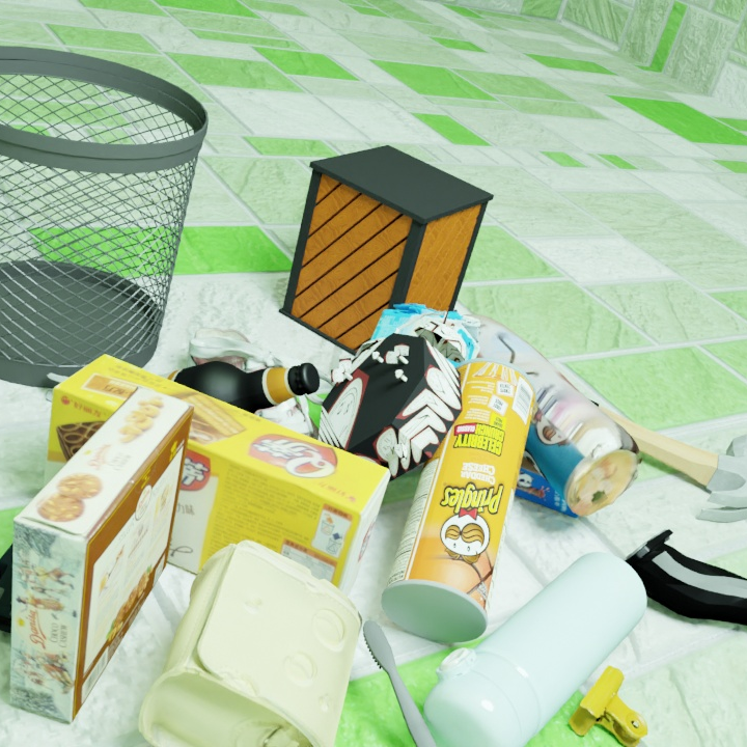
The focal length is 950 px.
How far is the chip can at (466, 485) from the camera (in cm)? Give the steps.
Edge pixels: (490, 361), (427, 640)
True size across the view ≈ 21.6 cm
Size in pixels = √((490 − 427)² + (640 − 361)²) = 286 px
Distance from the camera = focal length × true size / size in pixels = 950 × 21.6 / 286 = 71.7 cm
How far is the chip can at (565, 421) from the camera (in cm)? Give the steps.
Edge pixels: (479, 338), (634, 478)
True size across the view ≈ 18.8 cm
Size in pixels = √((634 − 479)² + (478 − 338)²) = 209 px
Distance from the camera = focal length × true size / size in pixels = 950 × 18.8 / 209 = 85.5 cm
